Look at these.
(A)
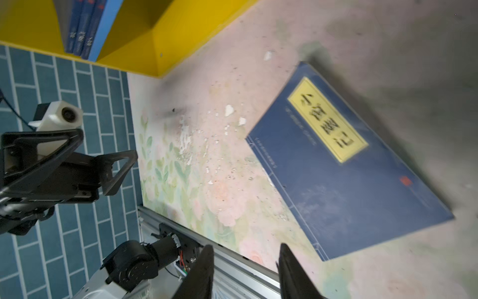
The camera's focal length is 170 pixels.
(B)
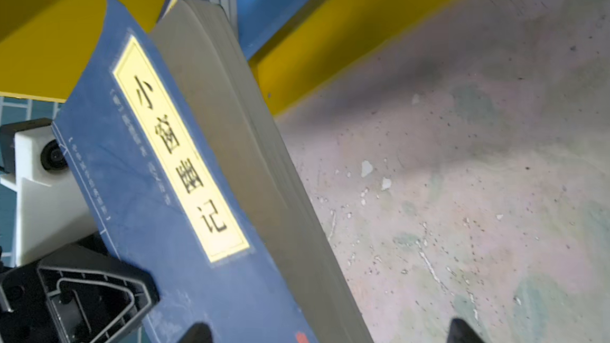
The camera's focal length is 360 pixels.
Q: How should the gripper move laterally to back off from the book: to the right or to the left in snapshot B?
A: right
